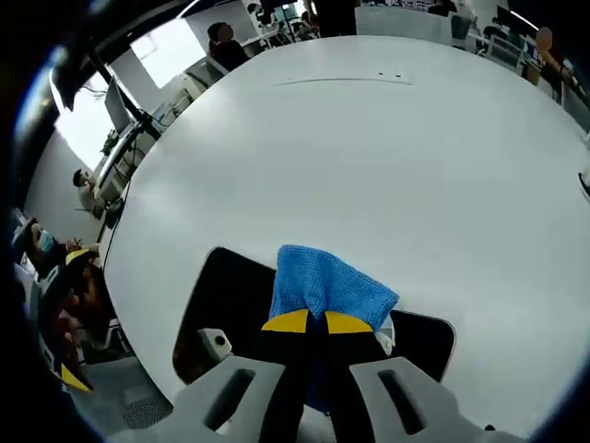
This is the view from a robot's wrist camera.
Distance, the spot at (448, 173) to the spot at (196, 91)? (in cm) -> 460.8 cm
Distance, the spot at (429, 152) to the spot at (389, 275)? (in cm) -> 14.1 cm
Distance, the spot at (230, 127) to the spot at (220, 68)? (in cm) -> 124.9 cm
